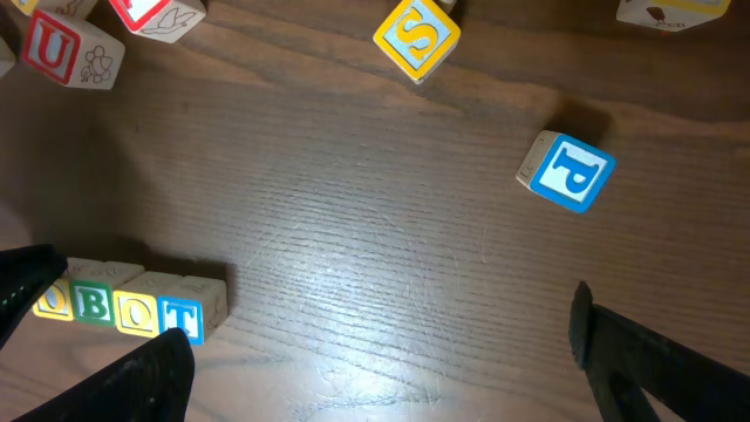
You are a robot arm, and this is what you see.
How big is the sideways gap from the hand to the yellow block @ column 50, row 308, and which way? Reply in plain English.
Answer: The lateral offset of the yellow block @ column 50, row 308 from the gripper fingertips is 8.2 inches left.
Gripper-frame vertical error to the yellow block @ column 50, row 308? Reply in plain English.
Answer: In the end effector's frame, the vertical correction needed to align with the yellow block @ column 50, row 308 is 3.5 inches down.
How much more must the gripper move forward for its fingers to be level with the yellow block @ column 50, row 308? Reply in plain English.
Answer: The axial distance from the jaws to the yellow block @ column 50, row 308 is 4.8 inches.
